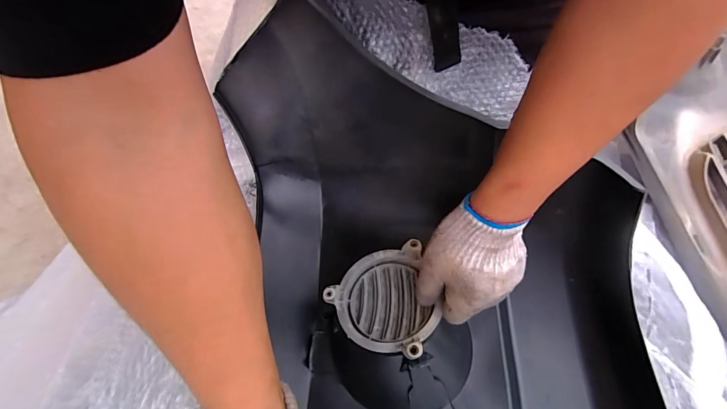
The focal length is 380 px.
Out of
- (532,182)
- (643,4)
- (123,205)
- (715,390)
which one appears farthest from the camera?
(715,390)

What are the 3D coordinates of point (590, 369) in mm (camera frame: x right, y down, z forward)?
(240, 175, 400)

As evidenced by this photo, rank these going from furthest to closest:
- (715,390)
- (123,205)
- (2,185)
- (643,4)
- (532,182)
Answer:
(2,185) > (715,390) > (532,182) > (643,4) > (123,205)

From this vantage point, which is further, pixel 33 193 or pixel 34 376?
pixel 33 193

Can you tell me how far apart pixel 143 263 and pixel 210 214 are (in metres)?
0.042

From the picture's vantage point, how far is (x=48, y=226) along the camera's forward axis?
1.801 ft

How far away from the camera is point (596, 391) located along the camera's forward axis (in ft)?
1.276

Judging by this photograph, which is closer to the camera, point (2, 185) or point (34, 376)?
point (34, 376)

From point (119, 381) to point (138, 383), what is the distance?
0.019 m

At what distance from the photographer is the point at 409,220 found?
508mm

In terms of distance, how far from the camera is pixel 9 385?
0.967ft

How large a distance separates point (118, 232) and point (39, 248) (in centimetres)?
47.9

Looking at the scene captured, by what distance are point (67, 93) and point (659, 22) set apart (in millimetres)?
308

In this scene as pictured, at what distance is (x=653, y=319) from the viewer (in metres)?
0.418

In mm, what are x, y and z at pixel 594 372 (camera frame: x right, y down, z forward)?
(242, 176, 397)

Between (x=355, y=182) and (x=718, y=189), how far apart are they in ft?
1.748

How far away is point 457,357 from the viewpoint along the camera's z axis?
434mm

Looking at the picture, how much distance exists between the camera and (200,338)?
23.0cm

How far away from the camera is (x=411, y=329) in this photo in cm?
41.4

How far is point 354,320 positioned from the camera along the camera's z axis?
0.430m

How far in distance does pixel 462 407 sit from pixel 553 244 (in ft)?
0.705

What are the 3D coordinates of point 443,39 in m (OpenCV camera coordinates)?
(0.086, -0.178, 0.407)

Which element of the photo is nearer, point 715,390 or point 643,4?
point 643,4
